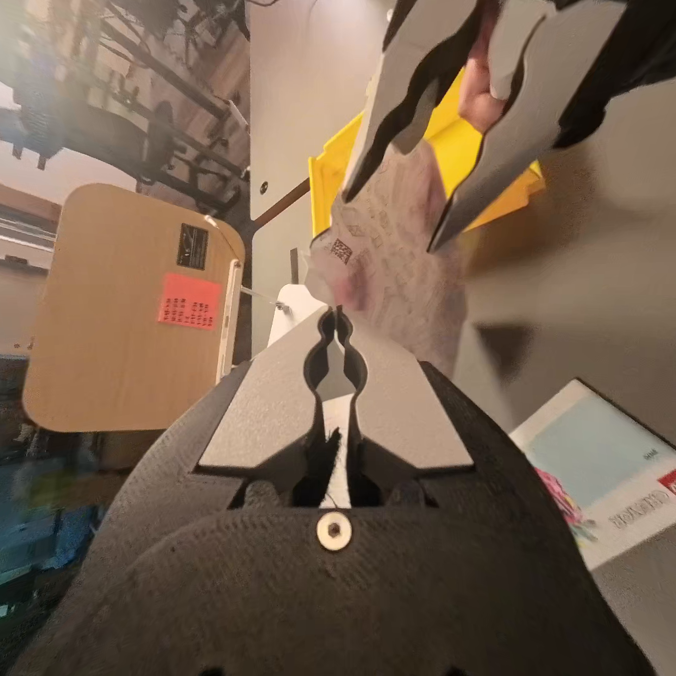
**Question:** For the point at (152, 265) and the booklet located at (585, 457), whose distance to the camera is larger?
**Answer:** the point at (152, 265)

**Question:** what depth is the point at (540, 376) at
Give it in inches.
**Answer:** around 13 inches

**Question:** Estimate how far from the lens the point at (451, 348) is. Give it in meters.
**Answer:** around 0.22 meters

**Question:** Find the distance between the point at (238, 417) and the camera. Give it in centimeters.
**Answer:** around 8 centimeters

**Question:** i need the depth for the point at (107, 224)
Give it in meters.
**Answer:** around 0.40 meters

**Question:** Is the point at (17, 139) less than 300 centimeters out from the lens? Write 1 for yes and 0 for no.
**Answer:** 1

